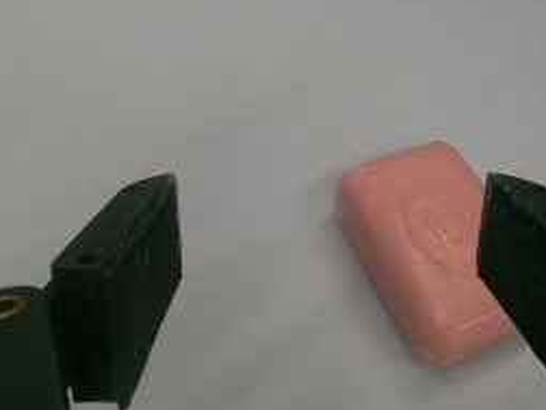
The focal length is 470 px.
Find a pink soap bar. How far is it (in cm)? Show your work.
Location: (410, 194)
Opposite edges: (388, 158), (482, 346)
Size in the image = √((482 - 388)² + (346 - 158)²) = 210 px
Actual size ≈ 7.4 cm
Distance from the camera = focal length · actual size / size in the image = 470 · 7.4 / 210 = 16.6 cm
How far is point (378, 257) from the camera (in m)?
0.17
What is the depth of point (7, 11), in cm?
27.3
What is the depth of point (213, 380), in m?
0.16
